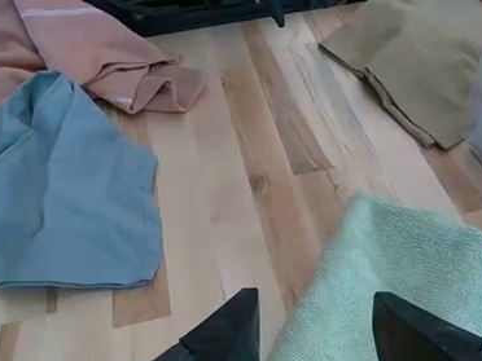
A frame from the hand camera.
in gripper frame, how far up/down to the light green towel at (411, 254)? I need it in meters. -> down by 0.066
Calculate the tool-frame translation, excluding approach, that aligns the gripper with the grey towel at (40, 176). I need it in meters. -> left by 0.223, down by 0.026
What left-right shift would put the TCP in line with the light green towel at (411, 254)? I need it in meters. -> right by 0.087
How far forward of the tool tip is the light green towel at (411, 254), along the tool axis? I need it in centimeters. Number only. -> 18.7
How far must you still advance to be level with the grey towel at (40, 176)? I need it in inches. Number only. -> 10.7
